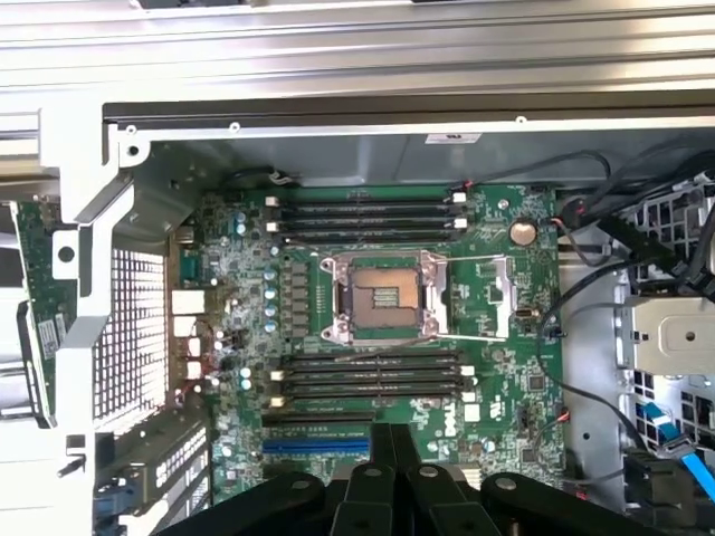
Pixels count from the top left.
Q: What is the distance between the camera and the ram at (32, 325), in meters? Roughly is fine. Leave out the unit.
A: 0.29
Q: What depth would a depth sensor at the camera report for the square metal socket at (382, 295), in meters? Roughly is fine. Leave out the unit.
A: 0.36
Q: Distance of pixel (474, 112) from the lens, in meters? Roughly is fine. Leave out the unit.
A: 0.21
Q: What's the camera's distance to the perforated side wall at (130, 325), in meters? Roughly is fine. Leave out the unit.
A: 0.27
